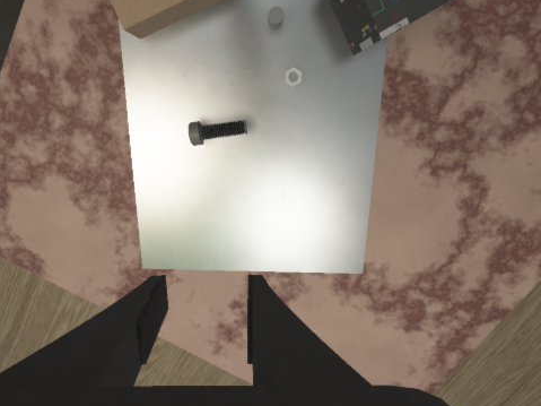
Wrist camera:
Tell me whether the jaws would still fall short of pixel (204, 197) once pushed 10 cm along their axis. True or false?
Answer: true
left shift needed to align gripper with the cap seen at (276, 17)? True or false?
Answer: false
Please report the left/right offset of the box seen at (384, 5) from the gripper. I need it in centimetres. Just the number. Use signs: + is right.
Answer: 11.7
